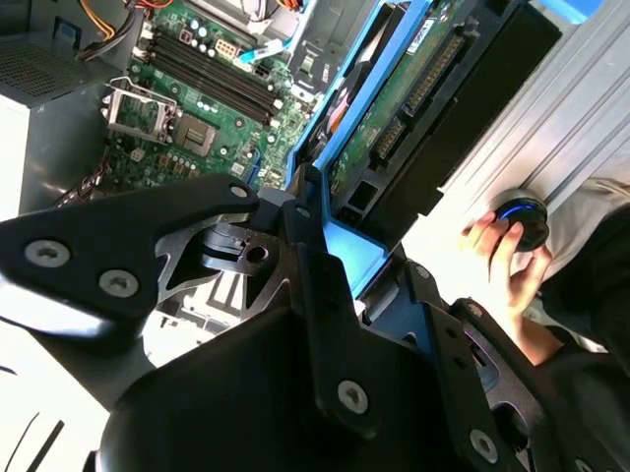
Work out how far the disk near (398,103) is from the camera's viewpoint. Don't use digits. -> Five inches.
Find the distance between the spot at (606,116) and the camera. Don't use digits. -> Seventeen inches.
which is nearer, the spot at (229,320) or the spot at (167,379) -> The spot at (167,379).
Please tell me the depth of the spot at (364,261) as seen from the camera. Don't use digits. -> Five inches.
